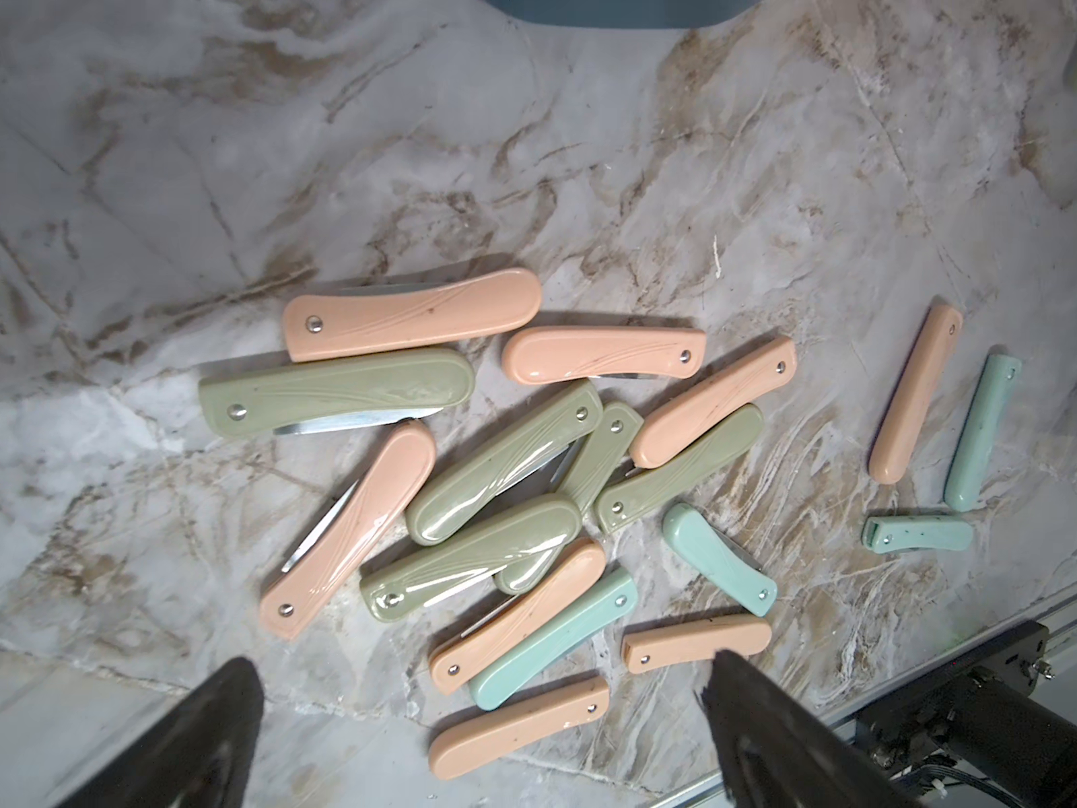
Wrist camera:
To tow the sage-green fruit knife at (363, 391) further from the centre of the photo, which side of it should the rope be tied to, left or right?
left
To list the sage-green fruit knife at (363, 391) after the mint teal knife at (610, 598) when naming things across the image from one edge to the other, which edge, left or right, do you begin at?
right
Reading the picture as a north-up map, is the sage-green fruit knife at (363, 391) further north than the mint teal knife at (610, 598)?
yes
